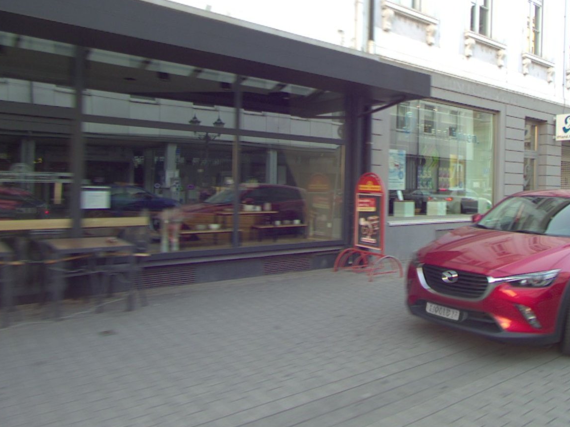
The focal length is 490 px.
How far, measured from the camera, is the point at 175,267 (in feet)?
23.6

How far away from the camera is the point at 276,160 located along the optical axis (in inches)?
414

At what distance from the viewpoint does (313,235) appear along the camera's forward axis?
364 inches

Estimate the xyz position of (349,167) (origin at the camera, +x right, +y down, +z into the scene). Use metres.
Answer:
(1.18, -0.79, 8.82)

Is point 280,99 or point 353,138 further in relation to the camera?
point 280,99

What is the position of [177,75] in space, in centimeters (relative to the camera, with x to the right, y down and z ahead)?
(-183, -228, 847)

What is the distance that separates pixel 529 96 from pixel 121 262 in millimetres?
10866

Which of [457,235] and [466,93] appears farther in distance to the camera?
[466,93]

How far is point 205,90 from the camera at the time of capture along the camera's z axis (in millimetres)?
9641

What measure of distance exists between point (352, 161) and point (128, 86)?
4577 millimetres

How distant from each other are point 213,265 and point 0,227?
2.79 meters

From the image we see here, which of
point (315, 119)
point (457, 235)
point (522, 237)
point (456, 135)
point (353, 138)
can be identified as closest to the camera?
point (522, 237)

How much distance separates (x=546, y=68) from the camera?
41.9ft

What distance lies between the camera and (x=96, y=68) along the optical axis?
26.6ft

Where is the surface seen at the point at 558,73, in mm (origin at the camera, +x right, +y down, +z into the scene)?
(7722, -3801, 13169)

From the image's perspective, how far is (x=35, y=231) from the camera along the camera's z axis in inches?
266

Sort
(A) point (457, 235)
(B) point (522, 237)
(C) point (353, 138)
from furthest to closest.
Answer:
1. (C) point (353, 138)
2. (A) point (457, 235)
3. (B) point (522, 237)

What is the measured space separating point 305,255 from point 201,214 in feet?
9.13

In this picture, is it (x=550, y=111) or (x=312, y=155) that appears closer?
(x=312, y=155)

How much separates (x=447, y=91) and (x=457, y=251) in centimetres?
644

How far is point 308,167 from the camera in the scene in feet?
31.7

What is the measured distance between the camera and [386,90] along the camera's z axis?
24.2 feet

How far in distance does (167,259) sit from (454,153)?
761cm
